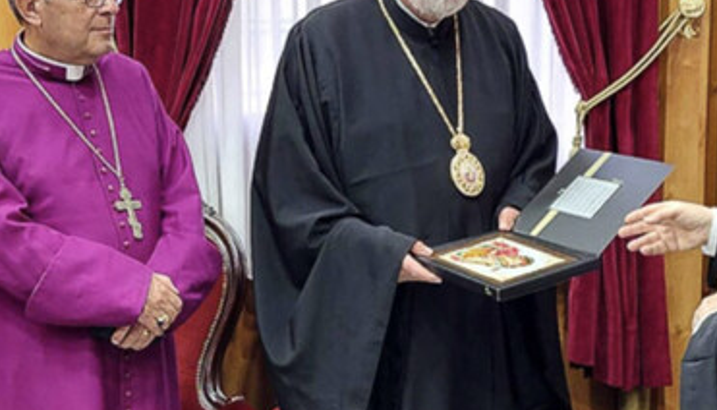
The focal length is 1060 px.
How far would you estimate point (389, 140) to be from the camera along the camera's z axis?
2.69 meters

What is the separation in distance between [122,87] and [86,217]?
1.27 feet

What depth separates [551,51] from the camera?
393 cm

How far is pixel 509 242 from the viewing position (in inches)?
99.2

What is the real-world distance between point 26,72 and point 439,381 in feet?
4.21

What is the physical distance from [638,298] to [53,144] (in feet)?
7.43

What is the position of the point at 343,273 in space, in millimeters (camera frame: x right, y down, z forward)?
(-39, 167, 2608)

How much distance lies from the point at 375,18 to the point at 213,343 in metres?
1.30

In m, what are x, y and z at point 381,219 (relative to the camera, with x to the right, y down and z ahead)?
(0.06, 0.04, 2.70)

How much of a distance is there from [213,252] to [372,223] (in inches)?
16.2

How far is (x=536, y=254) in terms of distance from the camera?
243cm

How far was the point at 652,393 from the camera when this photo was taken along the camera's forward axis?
4.10 m

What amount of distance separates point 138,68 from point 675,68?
2043 mm

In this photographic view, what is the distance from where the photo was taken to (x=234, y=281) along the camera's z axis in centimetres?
354

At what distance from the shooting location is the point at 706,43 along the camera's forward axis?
3.89m

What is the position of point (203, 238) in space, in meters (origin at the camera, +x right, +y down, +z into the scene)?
(-0.39, 0.09, 2.69)

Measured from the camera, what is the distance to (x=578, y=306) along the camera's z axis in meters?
3.87

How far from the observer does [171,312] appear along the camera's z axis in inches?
98.5

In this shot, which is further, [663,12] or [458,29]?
[663,12]

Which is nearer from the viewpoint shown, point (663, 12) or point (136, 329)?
point (136, 329)
